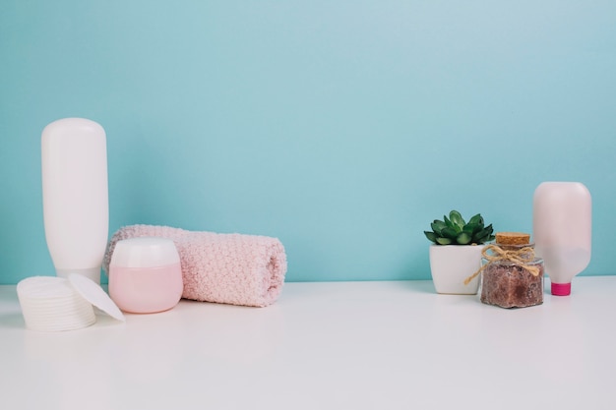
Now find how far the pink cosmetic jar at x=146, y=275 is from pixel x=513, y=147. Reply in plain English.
Measured point to point, pixel x=513, y=147 and the pink cosmetic jar at x=146, y=275 are 14.9 inches apart.

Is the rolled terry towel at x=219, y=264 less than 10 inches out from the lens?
No

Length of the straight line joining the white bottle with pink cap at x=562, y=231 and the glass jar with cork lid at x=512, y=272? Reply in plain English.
The actual distance between the white bottle with pink cap at x=562, y=231 and the glass jar with cork lid at x=512, y=272 is close to 2.9 inches.

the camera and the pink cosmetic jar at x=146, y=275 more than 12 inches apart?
Yes

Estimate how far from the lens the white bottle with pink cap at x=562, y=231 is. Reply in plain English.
The white bottle with pink cap at x=562, y=231 sits 32.3 inches from the camera.

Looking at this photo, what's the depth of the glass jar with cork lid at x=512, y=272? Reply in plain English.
In this image, the depth of the glass jar with cork lid at x=512, y=272 is roughly 30.8 inches.

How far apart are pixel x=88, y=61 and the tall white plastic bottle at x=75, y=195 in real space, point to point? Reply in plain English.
Pixel x=88, y=61 and the tall white plastic bottle at x=75, y=195 are 6.5 inches apart.

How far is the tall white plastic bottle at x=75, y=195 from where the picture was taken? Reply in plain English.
The z-distance from the camera to the tall white plastic bottle at x=75, y=195 is 31.0 inches.

